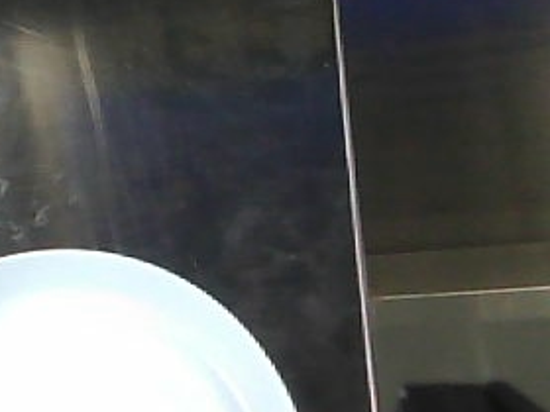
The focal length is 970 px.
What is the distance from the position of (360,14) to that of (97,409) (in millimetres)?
713

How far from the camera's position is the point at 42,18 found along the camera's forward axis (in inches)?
16.98

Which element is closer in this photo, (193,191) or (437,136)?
(193,191)

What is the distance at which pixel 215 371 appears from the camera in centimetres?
32.4

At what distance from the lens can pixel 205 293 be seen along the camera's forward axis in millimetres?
349

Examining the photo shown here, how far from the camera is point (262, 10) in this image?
1.361ft

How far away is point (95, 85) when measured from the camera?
40.7cm

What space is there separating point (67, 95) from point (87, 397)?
0.454ft

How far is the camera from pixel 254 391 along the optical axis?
0.313 m

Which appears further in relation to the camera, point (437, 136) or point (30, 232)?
point (437, 136)

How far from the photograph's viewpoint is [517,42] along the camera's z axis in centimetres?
92.7

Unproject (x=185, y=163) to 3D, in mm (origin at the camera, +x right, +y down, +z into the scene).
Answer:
(-34, -17, 379)

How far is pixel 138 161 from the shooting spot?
1.255 feet

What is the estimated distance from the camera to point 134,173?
0.380 meters

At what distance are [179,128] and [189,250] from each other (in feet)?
0.184

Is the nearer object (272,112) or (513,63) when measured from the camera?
(272,112)

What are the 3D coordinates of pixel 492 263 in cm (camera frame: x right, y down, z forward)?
(16.6, 4.4, 79.0)

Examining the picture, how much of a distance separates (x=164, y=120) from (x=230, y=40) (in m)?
0.047

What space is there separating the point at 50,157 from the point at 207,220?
0.075 meters

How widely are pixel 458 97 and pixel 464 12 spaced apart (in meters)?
0.102

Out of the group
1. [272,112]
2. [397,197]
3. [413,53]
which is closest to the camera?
[272,112]

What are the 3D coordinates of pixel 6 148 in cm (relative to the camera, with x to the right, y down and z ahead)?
(-11.1, -2.4, 39.6)

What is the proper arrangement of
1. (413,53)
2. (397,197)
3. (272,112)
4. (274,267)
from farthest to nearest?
(413,53) → (397,197) → (272,112) → (274,267)
